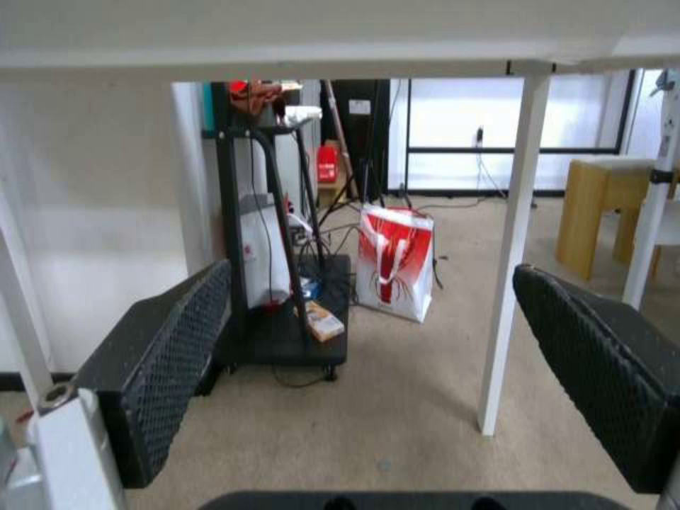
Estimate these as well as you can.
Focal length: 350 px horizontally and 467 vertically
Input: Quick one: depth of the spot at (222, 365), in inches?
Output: about 42.7 inches
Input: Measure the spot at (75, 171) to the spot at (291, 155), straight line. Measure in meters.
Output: about 0.935 meters
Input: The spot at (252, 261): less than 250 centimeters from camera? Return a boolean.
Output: true
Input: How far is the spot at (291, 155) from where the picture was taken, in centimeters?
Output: about 166.7 centimeters
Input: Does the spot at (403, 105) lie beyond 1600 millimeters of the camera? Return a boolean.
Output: true
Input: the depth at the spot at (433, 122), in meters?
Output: about 2.859 meters
